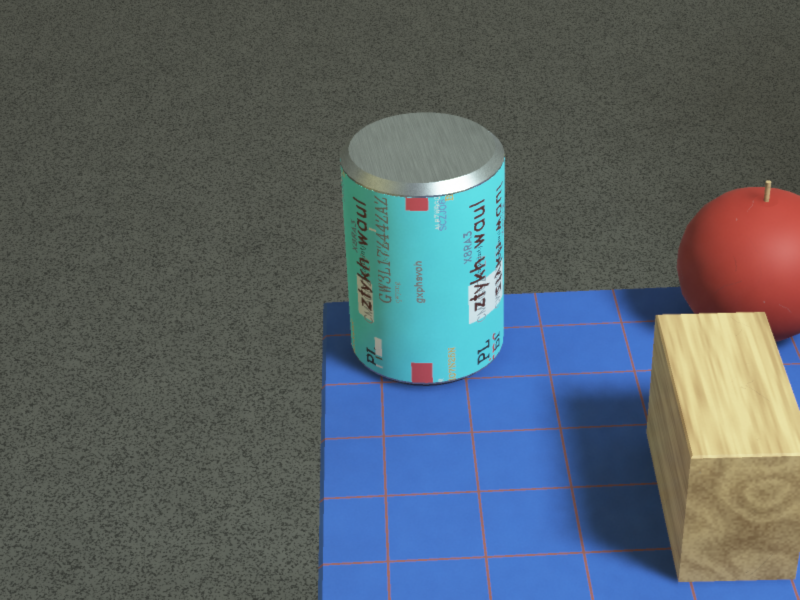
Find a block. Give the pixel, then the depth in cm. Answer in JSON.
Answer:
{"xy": [725, 447], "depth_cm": 56.4}

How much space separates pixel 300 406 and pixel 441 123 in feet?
4.872

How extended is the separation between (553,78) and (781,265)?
7.709 feet

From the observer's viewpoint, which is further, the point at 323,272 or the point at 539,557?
the point at 323,272

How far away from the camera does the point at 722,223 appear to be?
27.44 inches

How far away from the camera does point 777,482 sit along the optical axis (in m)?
0.568

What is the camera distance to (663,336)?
0.624 metres

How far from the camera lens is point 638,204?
8.462 ft

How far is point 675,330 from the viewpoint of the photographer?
2.057 feet

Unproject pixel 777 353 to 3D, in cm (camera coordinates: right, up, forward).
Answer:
(15.4, -2.2, 61.2)

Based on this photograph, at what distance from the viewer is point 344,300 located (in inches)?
93.20

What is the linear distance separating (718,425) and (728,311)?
0.435 feet

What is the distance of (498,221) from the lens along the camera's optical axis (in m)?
0.678

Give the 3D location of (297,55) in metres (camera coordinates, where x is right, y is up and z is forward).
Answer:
(-0.213, 0.507, 3.117)

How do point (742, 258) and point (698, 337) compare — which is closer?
point (698, 337)

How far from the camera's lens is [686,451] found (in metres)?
0.570

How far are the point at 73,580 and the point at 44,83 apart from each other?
4.744ft

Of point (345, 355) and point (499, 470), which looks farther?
point (345, 355)
